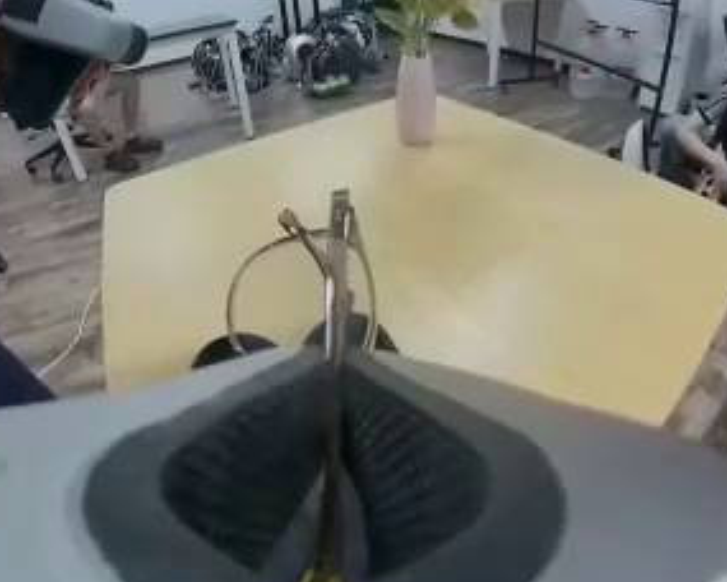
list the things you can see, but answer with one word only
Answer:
glasses, vase, flowers, table, gripper, people, shoes, cable
depth check: point x=590, y=294 beyond point x=24, y=16?
Answer:
Yes
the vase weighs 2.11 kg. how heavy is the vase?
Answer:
the vase weighs 2.11 kg.
Taking 12 centimeters as the threshold, is the point at x=218, y=350 beyond it from the camera?
Answer:
Yes
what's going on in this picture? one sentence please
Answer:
a gripper is holding a pair of thin-framed glasses over a pale yellow tabletop, with a vase and a couple of people in the room behind it.
